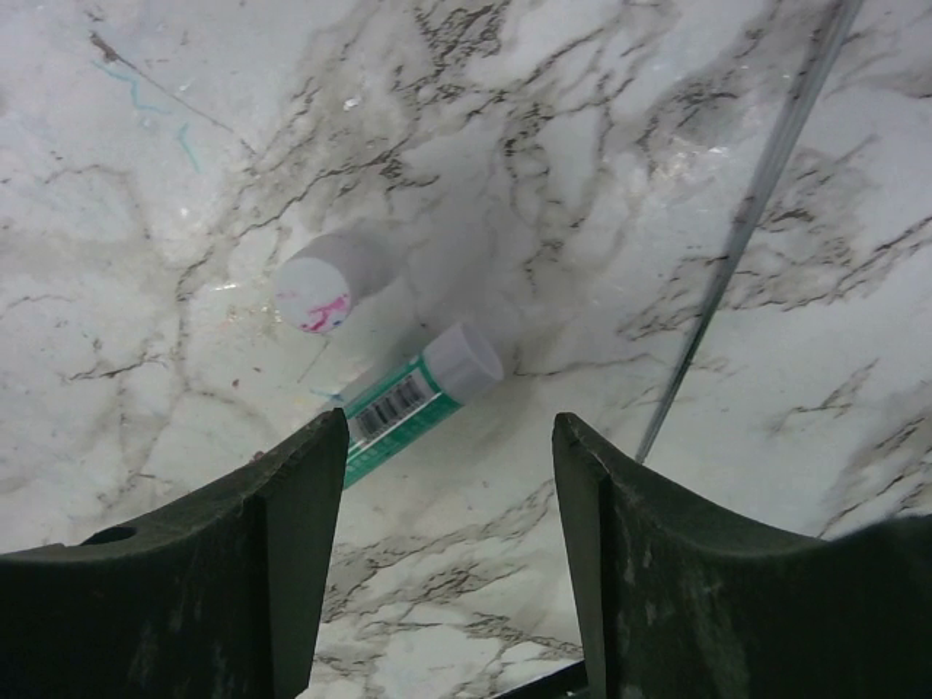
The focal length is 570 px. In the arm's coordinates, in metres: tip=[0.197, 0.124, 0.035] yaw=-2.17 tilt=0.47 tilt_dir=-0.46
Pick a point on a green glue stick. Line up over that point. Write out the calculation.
Green glue stick: at (457, 367)
Spot straight below the gripper: (450, 417)
Gap right in the picture ~ 0.002 m
Gap up in the picture ~ 0.015 m
Picture right, in the arm's axes = (cos(yaw), sin(yaw)) = (cos(-2.17), sin(-2.17)) = (-0.564, -0.826)
Picture up, in the arm's axes = (-sin(yaw), cos(yaw)) = (0.826, -0.564)
Move = gap right * picture right + gap up * picture up = 0.002 * (-0.564, -0.826) + 0.015 * (0.826, -0.564) = (0.011, -0.010) m
Target = tip + move = (0.197, 0.124) + (0.011, -0.010) = (0.208, 0.114) m
Length of the move = sqrt(0.011**2 + (-0.010)**2) = 0.015 m
Lined up to begin with (within 0.02 m)? 0.015 < 0.02, so yes
